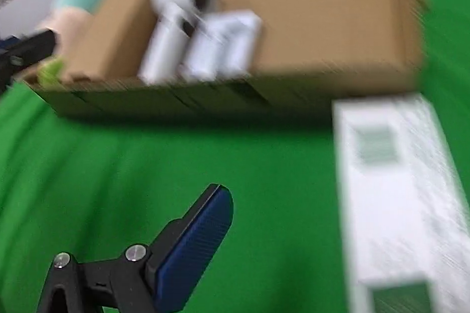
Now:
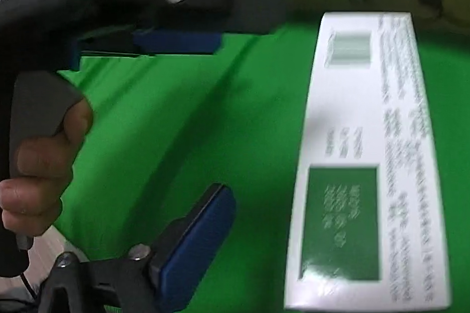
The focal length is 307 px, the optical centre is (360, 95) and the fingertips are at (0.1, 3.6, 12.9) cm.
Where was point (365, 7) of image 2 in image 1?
[201, 109]
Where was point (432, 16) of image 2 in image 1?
[265, 108]
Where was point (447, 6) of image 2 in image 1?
[270, 99]
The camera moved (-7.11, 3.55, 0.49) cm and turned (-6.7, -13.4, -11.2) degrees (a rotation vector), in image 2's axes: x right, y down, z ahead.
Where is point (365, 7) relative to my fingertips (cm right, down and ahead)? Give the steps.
Match in image 1: (201, 109)
Lens distortion: too large to triangulate
Depth ≈ 21.4 cm
Right of the camera ≈ 0.3 cm
Down from the camera ≈ -6.3 cm
From the fingertips = (right, down, depth) − fingertips = (0.3, -6.3, 21.4) − (0.1, 3.6, 12.9) = (0.2, -9.9, 8.5) cm
Between the fingers? no
